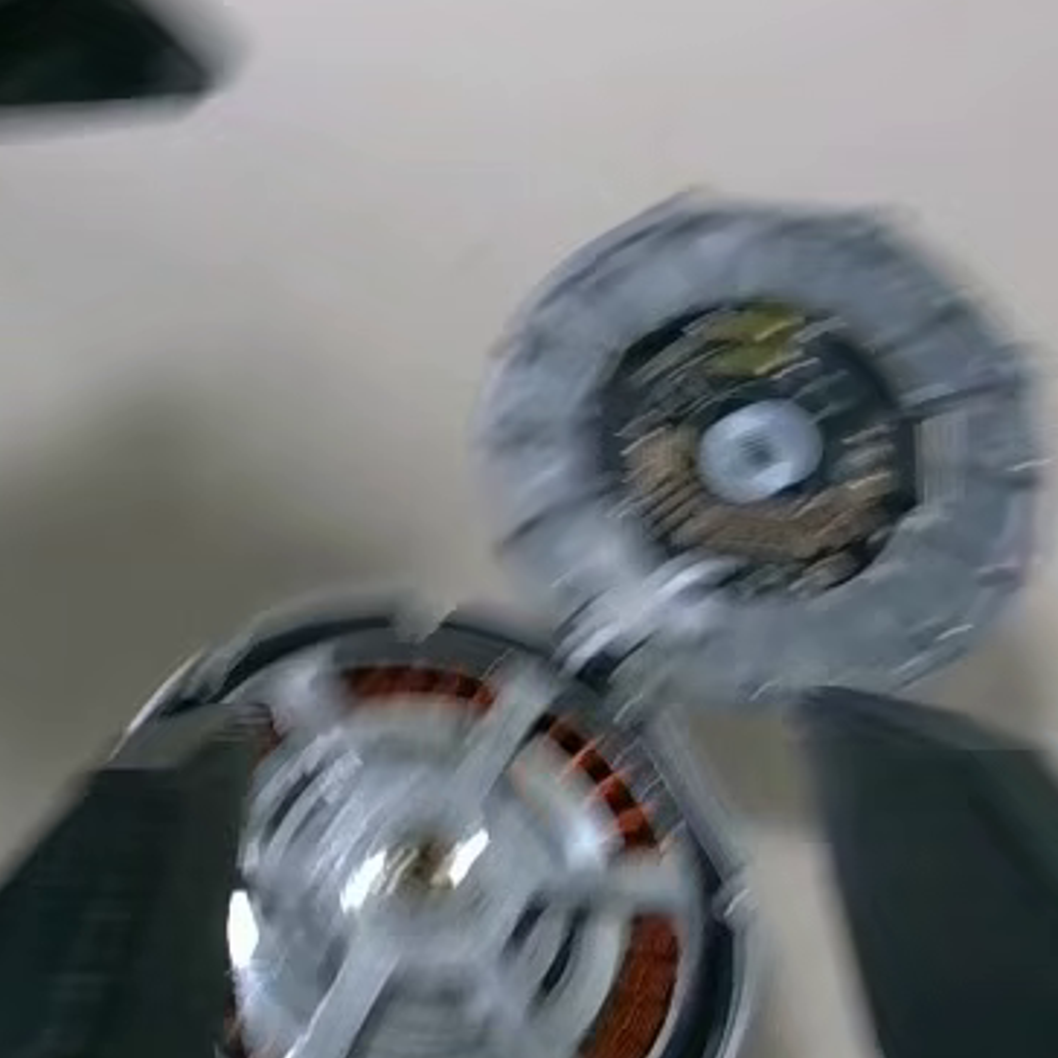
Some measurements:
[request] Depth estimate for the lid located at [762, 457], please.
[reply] 19.2 cm
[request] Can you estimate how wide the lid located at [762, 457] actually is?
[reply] 9.2 cm
